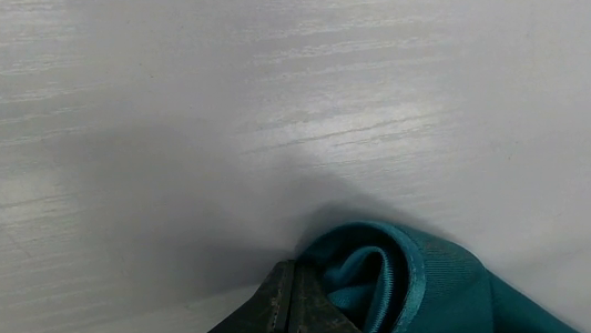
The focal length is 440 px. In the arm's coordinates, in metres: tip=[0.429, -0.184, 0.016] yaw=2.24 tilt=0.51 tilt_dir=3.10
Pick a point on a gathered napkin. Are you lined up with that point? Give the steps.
Gathered napkin: pixel (411, 288)
Going straight down, the gripper lands at: (292, 265)
Offset right in the image ≈ 0.033 m
Offset up in the image ≈ -0.002 m
Image right, in the arm's axes = (cos(yaw), sin(yaw)) = (cos(2.24), sin(2.24)) = (-0.620, 0.784)
Image up, in the arm's axes = (-sin(yaw), cos(yaw)) = (-0.784, -0.620)
Move = offset right × image right + offset up × image up = 0.033 × (-0.620, 0.784) + (-0.002) × (-0.784, -0.620) = (-0.019, 0.027) m
Target = tip + move = (0.429, -0.184) + (-0.019, 0.027) = (0.410, -0.157) m
Distance to move = √((-0.019)² + 0.027²) = 0.033 m
Lined up (within 0.02 m)? 0.033 ≥ 0.02, so no
